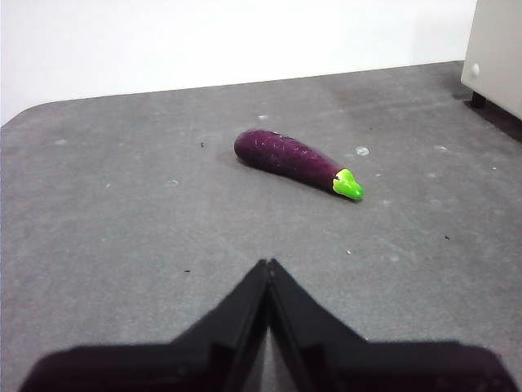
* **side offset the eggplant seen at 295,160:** right: 29 mm
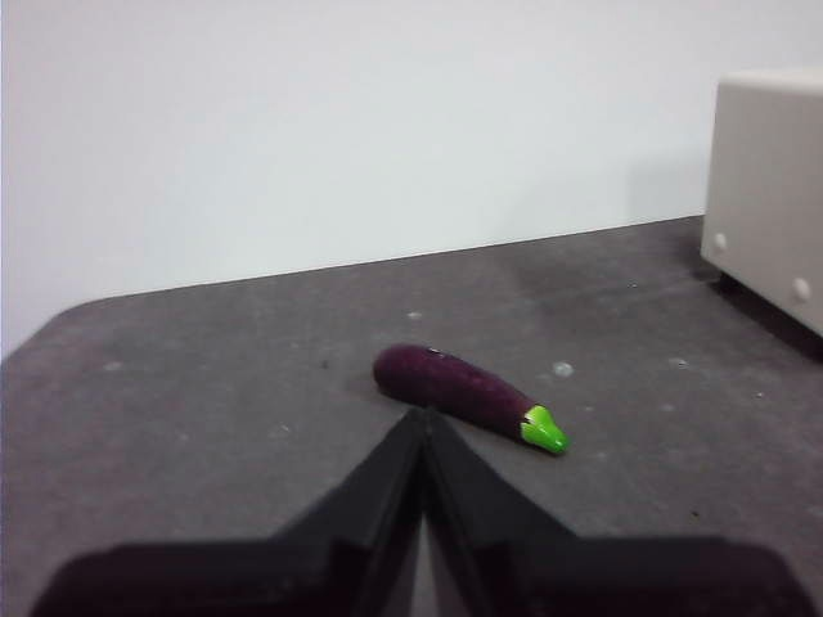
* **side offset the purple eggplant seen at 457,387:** right: 25 mm
